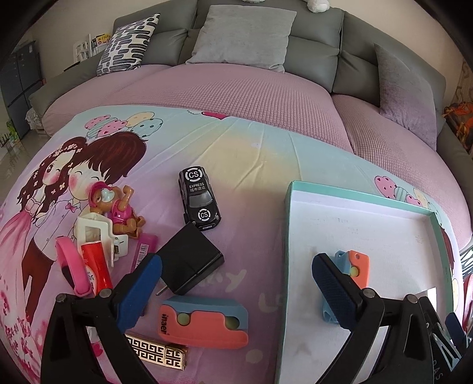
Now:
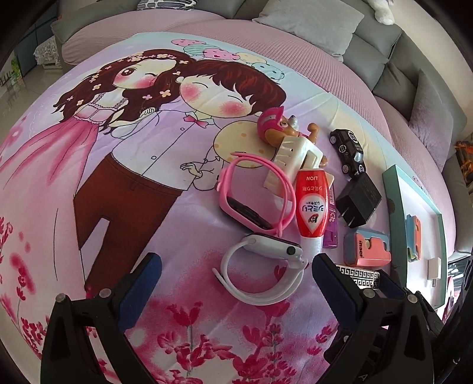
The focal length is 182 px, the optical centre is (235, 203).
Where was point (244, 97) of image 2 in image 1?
[102, 174]
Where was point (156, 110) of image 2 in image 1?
[55, 202]
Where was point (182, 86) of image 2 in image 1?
[70, 177]
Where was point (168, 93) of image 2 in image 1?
[63, 185]
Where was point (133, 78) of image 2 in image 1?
[50, 175]
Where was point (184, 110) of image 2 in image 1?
[68, 198]
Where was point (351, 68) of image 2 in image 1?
[298, 75]
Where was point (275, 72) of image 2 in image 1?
[153, 126]
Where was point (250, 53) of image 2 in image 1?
[145, 111]
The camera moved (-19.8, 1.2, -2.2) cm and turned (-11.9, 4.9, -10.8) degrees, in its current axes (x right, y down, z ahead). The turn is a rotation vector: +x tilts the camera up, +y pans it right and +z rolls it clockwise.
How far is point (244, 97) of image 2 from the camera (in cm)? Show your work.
Same point in image 1: (102, 174)
Lens distortion: too large to triangulate
Depth ≈ 19.2 cm
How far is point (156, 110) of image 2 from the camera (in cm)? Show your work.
Same point in image 1: (55, 202)
Lens distortion: too large to triangulate
Depth ≈ 16.0 cm
